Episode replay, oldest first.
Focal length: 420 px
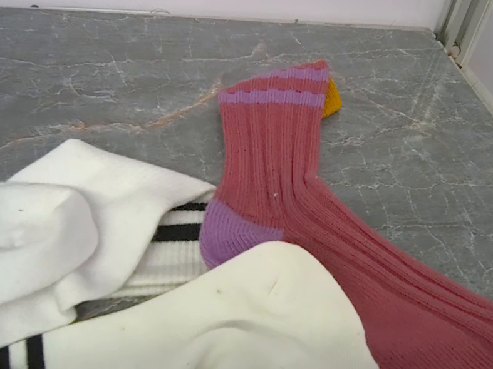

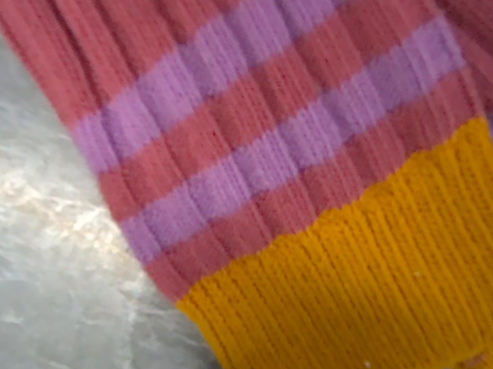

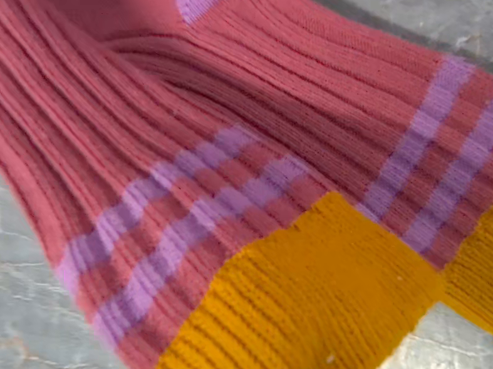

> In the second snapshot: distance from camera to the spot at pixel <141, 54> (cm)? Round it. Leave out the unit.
8
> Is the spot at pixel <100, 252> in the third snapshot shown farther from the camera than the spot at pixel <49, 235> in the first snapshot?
No
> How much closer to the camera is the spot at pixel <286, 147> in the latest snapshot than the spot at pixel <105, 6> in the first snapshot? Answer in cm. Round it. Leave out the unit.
26
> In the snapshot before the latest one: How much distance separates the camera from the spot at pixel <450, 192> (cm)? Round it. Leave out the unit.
8
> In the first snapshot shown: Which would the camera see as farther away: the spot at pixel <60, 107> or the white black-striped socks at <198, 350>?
spot at pixel <60, 107>
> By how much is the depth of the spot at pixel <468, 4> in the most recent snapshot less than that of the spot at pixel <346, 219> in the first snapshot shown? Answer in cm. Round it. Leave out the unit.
7
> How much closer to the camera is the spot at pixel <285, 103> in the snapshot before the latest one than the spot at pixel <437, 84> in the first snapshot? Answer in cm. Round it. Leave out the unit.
27
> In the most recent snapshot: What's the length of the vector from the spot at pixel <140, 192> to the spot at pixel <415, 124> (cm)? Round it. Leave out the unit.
9
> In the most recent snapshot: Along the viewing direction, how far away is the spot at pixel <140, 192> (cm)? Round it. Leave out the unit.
13
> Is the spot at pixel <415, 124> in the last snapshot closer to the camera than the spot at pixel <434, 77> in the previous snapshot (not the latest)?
No
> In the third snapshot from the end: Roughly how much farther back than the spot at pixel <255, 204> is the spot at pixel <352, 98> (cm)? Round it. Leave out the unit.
10
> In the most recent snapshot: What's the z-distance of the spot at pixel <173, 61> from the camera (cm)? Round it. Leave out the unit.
17
